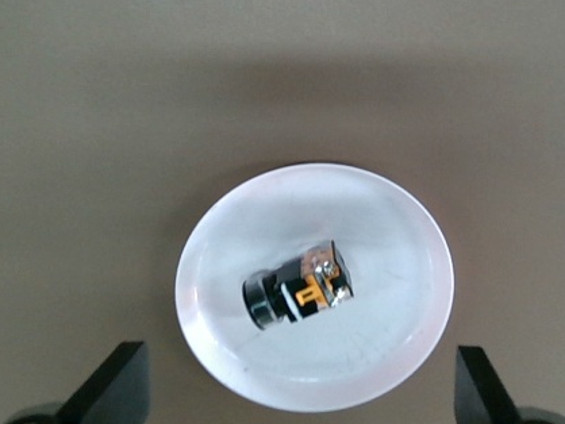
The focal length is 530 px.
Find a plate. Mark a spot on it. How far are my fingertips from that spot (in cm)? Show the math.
Where the fingertips would meet: at (306, 358), depth ≈ 16.4 cm
Plate: at (348, 354), depth ≈ 38.0 cm
Ahead = object depth − fingertip depth = 38.0 − 16.4 = 21.6 cm
Right of the fingertips ≈ 1.6 cm
Down from the fingertips ≈ 7.6 cm
Straight-line distance = √(ahead² + right² + down²) = √(21.6² + 1.6² + 7.6²) = 23.0 cm
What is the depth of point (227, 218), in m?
0.335
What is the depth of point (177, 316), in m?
0.362
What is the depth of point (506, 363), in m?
0.396
